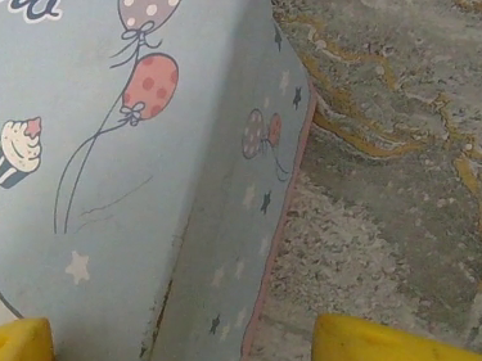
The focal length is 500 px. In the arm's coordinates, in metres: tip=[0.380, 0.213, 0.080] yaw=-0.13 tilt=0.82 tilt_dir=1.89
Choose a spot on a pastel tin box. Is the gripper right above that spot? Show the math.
Pastel tin box: at (37, 122)
Spot straight below the gripper: (186, 341)
Gap right in the picture ≈ -0.029 m
Gap up in the picture ≈ 0.044 m
Picture right, in the arm's axes = (cos(yaw), sin(yaw)) = (cos(-0.13), sin(-0.13)) = (0.992, -0.130)
Picture up, in the arm's axes = (-sin(yaw), cos(yaw)) = (0.130, 0.992)
Move = gap right * picture right + gap up * picture up = -0.029 * (0.992, -0.130) + 0.044 * (0.130, 0.992) = (-0.023, 0.047) m
New position = tip + move = (0.380, 0.213) + (-0.023, 0.047) = (0.357, 0.260) m
Distance to move = sqrt((-0.023)^2 + 0.047^2) = 0.052 m
Lined up (within 0.02 m)? 0.052 >= 0.02, so no
